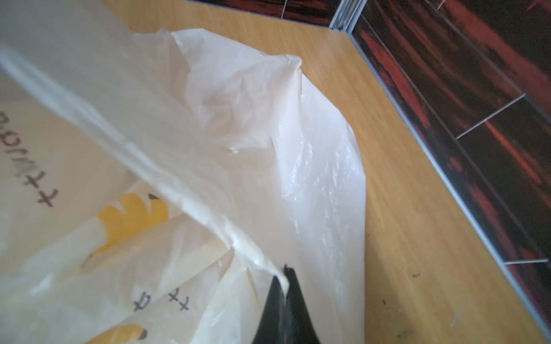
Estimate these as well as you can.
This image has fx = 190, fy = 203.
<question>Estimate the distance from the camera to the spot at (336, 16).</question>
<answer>58.6 centimetres</answer>
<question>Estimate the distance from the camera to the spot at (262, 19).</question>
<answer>45.9 centimetres</answer>
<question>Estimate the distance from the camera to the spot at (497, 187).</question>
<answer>34.8 centimetres</answer>
